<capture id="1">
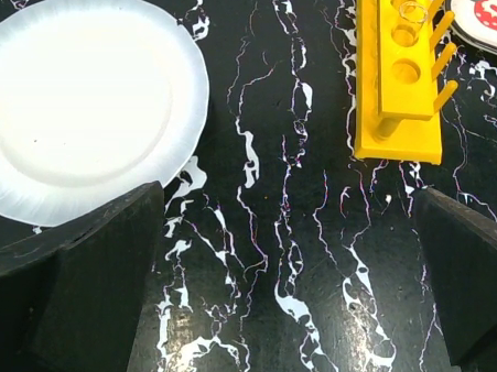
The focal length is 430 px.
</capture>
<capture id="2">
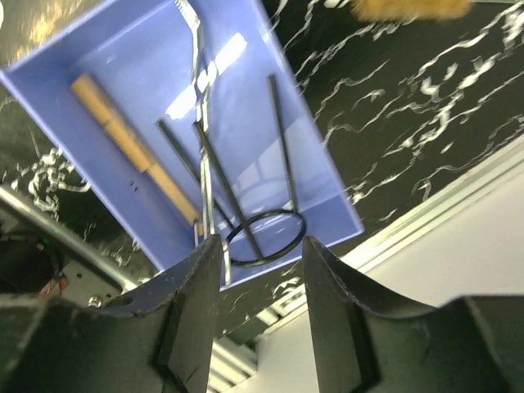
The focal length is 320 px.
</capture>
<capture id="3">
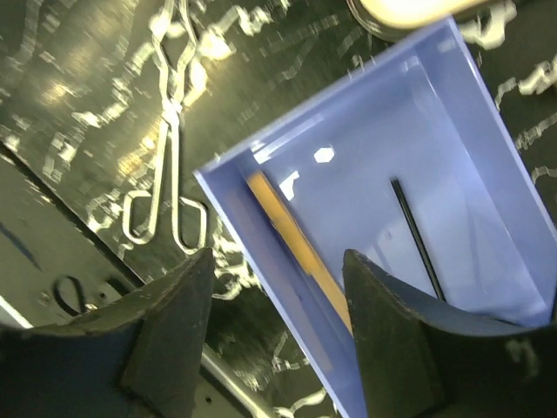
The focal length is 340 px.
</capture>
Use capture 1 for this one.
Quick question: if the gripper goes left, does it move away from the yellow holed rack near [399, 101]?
Yes.

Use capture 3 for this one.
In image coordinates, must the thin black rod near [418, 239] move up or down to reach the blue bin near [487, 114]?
Up.

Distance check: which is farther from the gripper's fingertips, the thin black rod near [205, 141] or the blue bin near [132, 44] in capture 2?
The blue bin.

